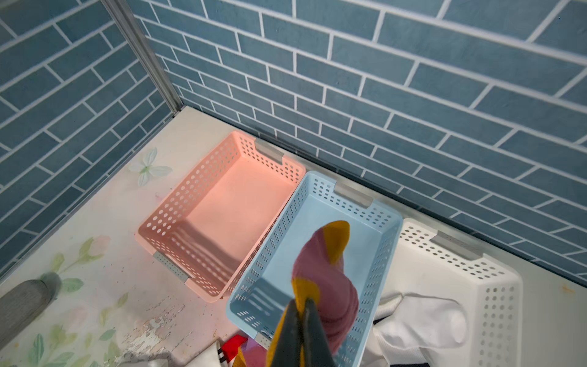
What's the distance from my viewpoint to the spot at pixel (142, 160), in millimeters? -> About 558 millimeters
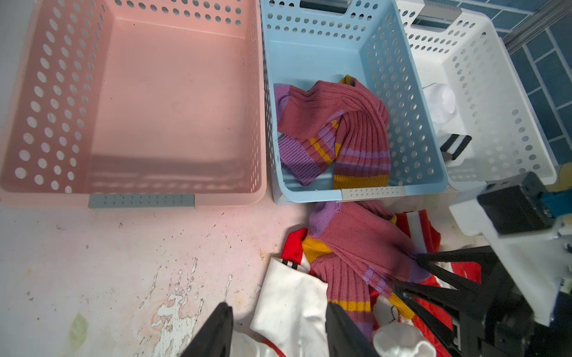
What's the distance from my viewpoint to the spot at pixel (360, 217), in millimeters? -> About 242 millimeters
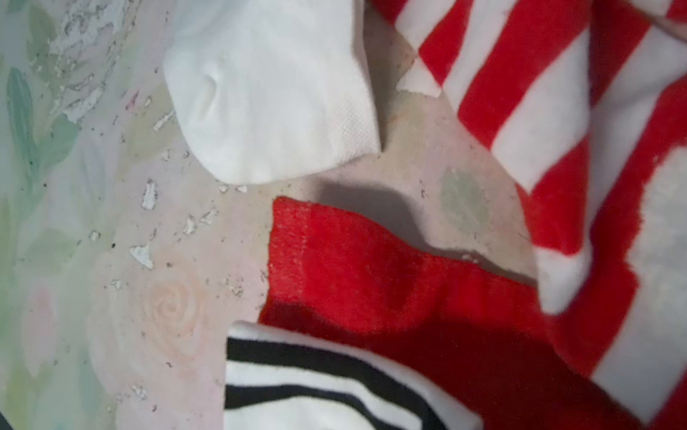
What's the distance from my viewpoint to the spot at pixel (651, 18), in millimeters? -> About 89 millimeters
